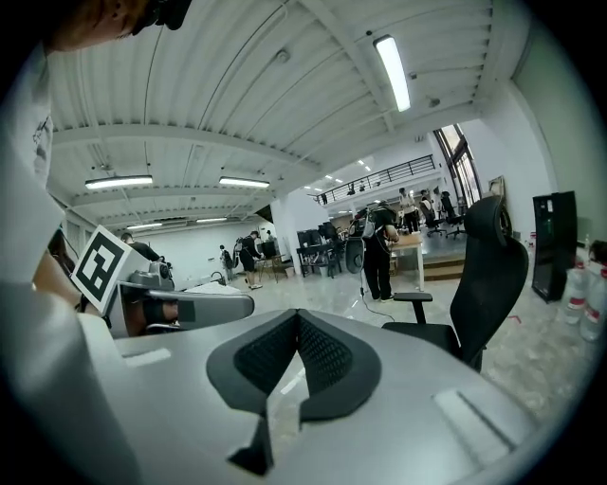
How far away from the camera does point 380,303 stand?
1.75m

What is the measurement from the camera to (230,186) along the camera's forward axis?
3508 millimetres

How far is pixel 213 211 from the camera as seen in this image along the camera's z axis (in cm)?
475.0

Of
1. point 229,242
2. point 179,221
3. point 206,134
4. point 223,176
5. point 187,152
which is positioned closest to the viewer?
point 206,134

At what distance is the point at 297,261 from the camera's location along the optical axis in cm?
452.8

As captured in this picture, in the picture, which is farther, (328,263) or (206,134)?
(328,263)

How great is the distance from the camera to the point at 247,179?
2786 millimetres

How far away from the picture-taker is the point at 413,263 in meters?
2.47

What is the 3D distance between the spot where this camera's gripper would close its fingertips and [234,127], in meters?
2.44

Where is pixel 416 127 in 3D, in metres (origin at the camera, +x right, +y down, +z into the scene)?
(2.195, -2.135, 1.856)

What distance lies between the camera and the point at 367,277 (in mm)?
1912

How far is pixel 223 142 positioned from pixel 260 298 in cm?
302.4

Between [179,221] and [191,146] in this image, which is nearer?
[191,146]

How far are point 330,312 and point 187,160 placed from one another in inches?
134.99

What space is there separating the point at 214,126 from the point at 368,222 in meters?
2.41

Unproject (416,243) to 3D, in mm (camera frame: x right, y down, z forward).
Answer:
(1569, 61, 1642)

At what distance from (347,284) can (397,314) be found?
1.34 meters

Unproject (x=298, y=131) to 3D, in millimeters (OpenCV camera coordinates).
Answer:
(-50, -1803, 2054)

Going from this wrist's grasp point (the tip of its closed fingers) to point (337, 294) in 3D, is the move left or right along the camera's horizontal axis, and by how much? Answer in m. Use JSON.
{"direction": "right", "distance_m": 0.653}

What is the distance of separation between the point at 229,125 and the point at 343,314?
3045mm

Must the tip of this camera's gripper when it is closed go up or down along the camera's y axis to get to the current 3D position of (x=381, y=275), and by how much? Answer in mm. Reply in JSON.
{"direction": "down", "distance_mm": 430}

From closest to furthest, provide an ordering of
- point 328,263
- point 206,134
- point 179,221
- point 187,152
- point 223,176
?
1. point 206,134
2. point 187,152
3. point 223,176
4. point 328,263
5. point 179,221

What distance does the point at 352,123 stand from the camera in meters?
2.00

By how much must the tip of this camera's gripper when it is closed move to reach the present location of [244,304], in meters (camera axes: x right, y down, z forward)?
(-0.051, 0.013, 0.027)

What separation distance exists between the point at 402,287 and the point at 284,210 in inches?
155.12

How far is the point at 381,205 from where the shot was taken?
167.5 cm

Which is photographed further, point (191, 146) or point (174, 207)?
point (174, 207)
